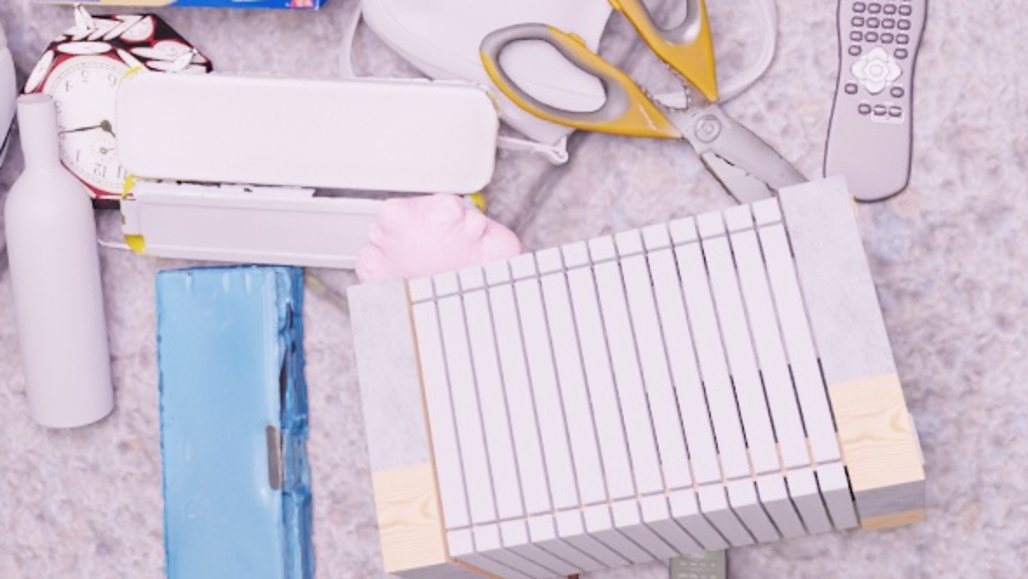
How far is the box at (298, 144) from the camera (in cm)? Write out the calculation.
Endpoints: (119, 159), (494, 171)
Physical span ≈ 20.9 cm
Span in the image = √((494 − 119)² + (171 − 159)²) = 375 px
Focal length ≈ 1600 px
Distance from the camera = focal length × physical span ÷ span in the image = 1600 × 20.9 ÷ 375 = 89.2 cm
